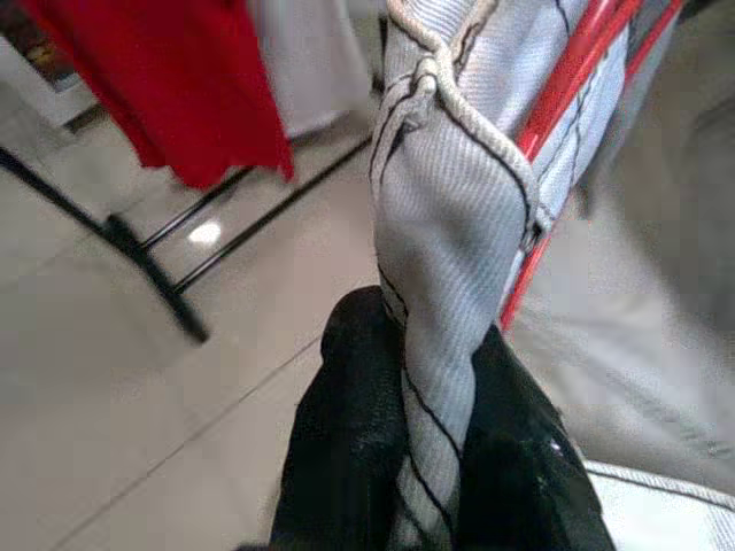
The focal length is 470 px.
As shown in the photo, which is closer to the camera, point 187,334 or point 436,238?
point 436,238

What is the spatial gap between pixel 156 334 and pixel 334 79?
58.4 cm

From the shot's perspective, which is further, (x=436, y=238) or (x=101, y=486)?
(x=101, y=486)

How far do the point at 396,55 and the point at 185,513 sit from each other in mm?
911

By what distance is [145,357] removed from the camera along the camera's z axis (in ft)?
2.936

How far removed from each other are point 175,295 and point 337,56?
533mm

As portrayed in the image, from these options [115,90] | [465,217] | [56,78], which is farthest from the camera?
[56,78]

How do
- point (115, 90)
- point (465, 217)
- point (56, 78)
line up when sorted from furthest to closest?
point (56, 78) > point (115, 90) > point (465, 217)

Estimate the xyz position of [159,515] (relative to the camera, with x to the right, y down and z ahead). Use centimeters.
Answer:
(-36.8, 41.6, 80.9)

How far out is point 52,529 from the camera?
2.735ft

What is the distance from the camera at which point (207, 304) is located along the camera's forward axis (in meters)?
0.907

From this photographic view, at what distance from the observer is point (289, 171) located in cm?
92.4

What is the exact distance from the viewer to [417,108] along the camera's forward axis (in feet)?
0.203

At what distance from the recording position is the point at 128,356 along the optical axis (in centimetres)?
90.2

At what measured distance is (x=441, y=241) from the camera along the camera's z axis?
5.9 centimetres

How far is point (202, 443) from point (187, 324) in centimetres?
21.9

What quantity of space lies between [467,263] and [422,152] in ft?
0.053

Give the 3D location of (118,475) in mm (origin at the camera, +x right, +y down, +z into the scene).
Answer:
(-457, 361, 843)

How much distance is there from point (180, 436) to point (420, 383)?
89.8 centimetres

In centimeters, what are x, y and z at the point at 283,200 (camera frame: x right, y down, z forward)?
(-17.7, -15.8, 94.9)

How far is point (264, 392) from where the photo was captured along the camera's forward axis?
83.0 centimetres

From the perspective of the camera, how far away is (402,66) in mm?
69

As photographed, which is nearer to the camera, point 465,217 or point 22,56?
point 465,217
